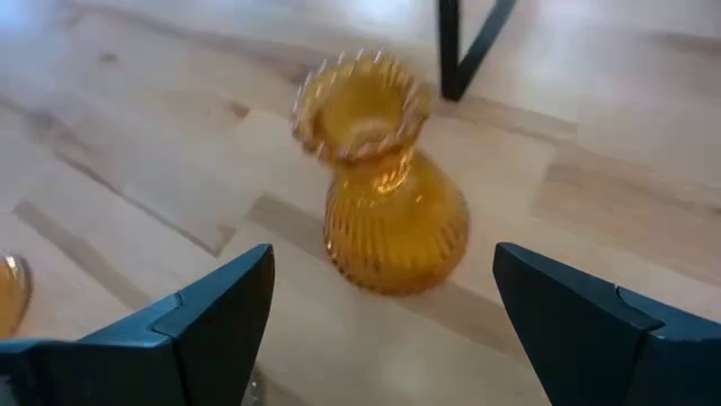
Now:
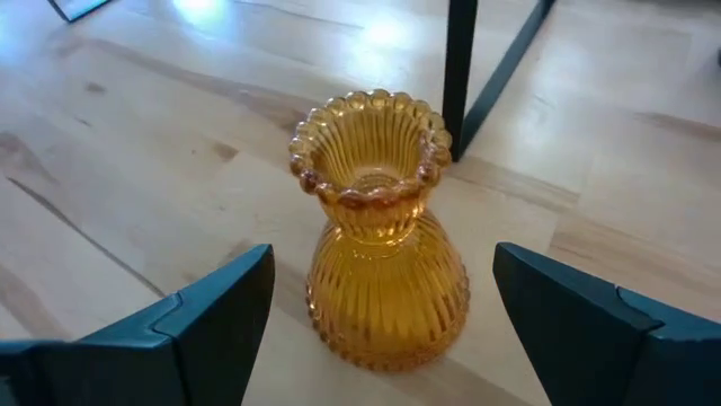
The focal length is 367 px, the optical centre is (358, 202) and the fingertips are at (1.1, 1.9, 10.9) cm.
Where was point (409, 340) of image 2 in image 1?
[413, 269]
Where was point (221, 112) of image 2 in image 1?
[231, 70]
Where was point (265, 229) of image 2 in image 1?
[282, 179]
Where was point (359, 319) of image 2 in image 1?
[369, 256]
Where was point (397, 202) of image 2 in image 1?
[384, 155]
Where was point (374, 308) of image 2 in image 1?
[380, 246]
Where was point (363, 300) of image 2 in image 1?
[370, 239]
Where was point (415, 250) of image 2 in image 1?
[411, 193]
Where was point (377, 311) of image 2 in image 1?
[383, 248]
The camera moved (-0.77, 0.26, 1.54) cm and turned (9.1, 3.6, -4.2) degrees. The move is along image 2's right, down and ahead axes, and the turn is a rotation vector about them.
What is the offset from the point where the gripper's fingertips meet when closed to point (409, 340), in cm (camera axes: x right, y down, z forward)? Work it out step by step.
Match in image 1: (413, 269)
Lens distortion: small
Corrected for the turn = (413, 269) rotated by (-9.1, -3.6, 4.2) degrees = (384, 334)
Parallax in x = 384 - 409 = -25 px
Pixels from centre = 384 - 358 = 26 px
Depth = (focal length * move right - pixels from centre * move ahead) / parallax = (367 * (-0.77) - 26 * 1.54) / (-25) = (-282.59 - 40.04) / (-25) = -322.63 / (-25) = 12.9 cm
Right of the camera = (x - centre x) * depth / focal length = (409 - 358) * 12.9 / 367 = 1.8 cm
Down from the camera = (y - centre y) * depth / focal length = (340 - 202) * 12.9 / 367 = 4.9 cm
From the fingertips = (right, down, depth) - fingertips = (1.8, 4.9, 12.9) - (1.1, 1.9, 10.9) = (0.7, 3.0, 2.0) cm
Between the fingers? no
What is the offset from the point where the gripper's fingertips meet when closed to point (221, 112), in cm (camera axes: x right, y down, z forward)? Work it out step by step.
Match in image 1: (231, 70)
Lens distortion: small
Corrected for the turn = (231, 70) rotated by (-9.1, -3.6, 4.2) degrees = (219, 121)
Parallax in y = 121 - 112 = 9 px, too small to triangulate
Depth by eye: about 24.3 cm
Right of the camera = (x - centre x) * depth / focal length = (221 - 358) * 24.3 / 367 = -9.1 cm
Down from the camera = (y - centre y) * depth / focal length = (112 - 202) * 24.3 / 367 = -6.0 cm
From the fingertips = (right, down, depth) - fingertips = (-9.1, -6.0, 24.3) - (1.1, 1.9, 10.9) = (-10.2, -7.9, 13.4) cm
Between the fingers? no
